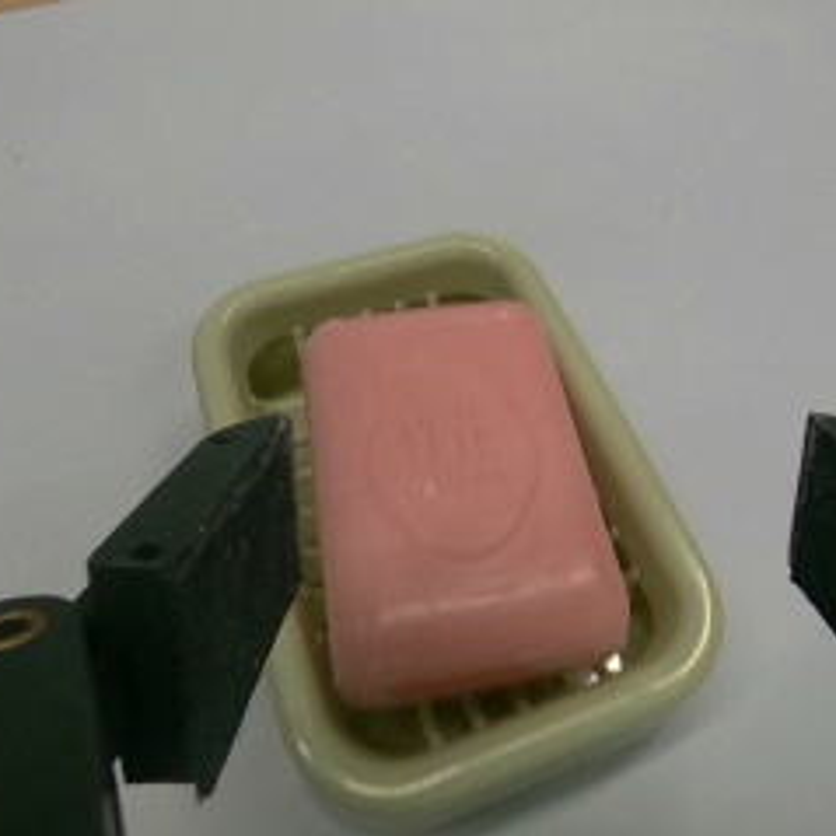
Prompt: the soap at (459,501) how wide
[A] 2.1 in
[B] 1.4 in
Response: A

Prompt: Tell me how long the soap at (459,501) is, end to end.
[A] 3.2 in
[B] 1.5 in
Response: A

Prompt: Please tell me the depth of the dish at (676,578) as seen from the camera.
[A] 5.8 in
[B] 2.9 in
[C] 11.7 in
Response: A

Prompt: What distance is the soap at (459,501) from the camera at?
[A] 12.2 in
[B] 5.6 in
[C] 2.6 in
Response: B

